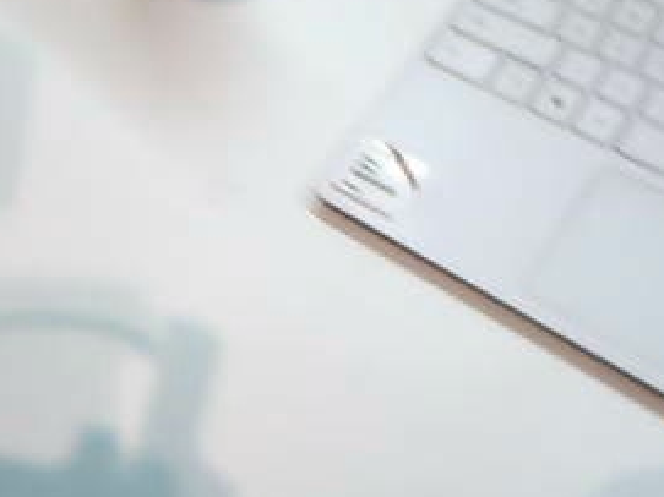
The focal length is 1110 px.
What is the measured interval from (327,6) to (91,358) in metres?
0.20

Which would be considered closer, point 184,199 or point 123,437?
point 123,437

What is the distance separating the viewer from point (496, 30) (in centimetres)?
49.7

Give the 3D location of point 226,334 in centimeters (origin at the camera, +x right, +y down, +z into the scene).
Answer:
(-4.2, 3.4, 44.1)

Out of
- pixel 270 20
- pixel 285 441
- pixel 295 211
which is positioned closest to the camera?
pixel 285 441

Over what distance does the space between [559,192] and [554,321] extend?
57mm

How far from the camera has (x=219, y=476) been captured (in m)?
0.41

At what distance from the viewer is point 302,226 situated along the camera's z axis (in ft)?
1.52

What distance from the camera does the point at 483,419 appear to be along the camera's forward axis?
0.42 metres

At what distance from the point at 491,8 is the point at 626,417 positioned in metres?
0.19

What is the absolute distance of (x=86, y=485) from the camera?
0.41 meters

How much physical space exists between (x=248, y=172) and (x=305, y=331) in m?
0.08

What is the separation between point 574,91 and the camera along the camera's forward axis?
0.48 meters

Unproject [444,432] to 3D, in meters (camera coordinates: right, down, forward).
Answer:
(0.041, 0.068, 0.420)

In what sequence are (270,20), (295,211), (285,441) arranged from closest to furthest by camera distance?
(285,441)
(295,211)
(270,20)

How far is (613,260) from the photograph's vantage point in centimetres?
44.3

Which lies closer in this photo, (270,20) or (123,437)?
(123,437)

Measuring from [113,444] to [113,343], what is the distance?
0.04 meters

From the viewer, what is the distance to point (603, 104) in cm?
47.6

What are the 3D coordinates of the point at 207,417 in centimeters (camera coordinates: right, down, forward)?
(-4.8, 6.5, 42.5)

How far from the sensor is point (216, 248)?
0.46 metres
